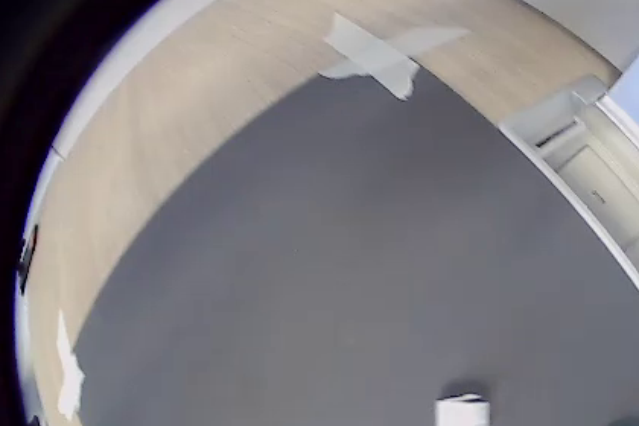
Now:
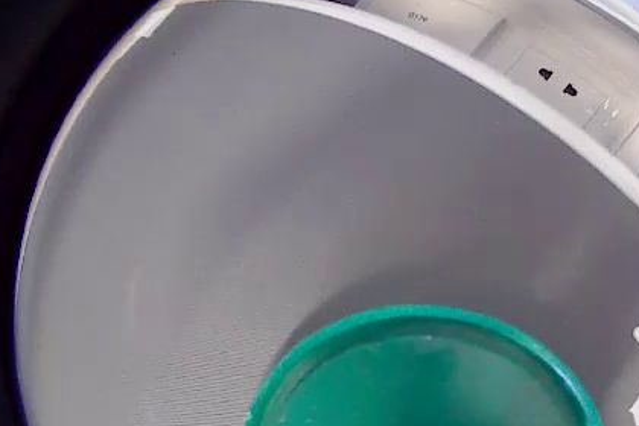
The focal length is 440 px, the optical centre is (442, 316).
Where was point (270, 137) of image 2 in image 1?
[593, 346]
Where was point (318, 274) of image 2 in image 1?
[608, 414]
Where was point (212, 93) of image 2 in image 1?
[554, 292]
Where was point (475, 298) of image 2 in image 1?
out of view
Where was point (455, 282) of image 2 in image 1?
out of view
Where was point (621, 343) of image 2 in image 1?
out of view
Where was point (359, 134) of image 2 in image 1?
[628, 357]
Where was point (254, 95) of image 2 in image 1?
[583, 312]
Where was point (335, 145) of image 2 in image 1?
[619, 360]
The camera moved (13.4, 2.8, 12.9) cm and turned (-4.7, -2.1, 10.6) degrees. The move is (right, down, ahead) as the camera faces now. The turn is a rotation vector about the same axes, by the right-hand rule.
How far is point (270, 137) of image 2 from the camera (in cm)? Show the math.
In image 1: (593, 346)
Lens distortion: too large to triangulate
Estimated depth ≈ 9.2 cm
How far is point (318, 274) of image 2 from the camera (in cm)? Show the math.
In image 1: (608, 414)
Lens distortion: too large to triangulate
Estimated depth ≈ 9.0 cm
